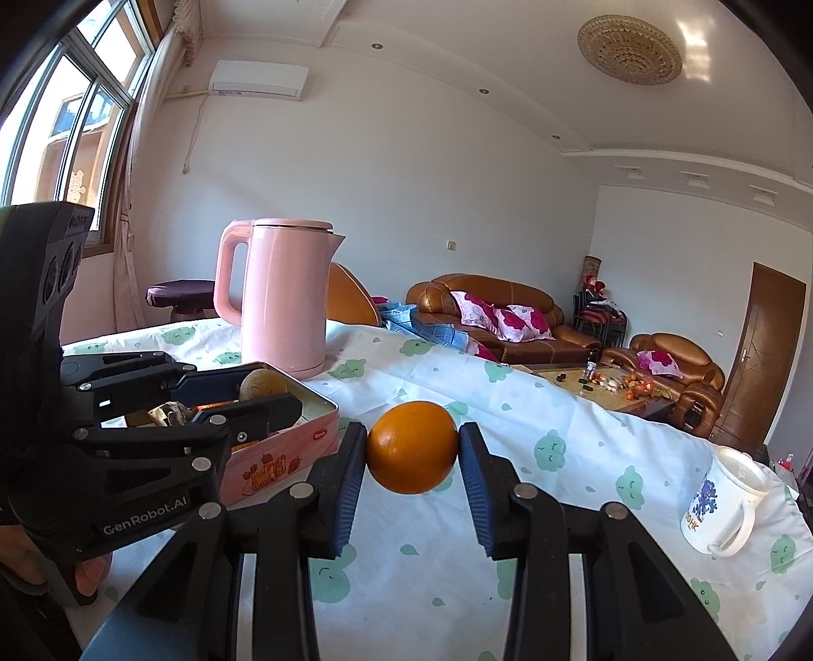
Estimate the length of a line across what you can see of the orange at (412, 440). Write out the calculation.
Real size ≈ 3.6 cm
Endpoints: (412, 401), (412, 493)
Apparent size = 493 - 401 = 92 px
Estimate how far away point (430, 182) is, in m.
2.618
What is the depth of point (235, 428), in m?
0.111
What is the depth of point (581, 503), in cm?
26.1
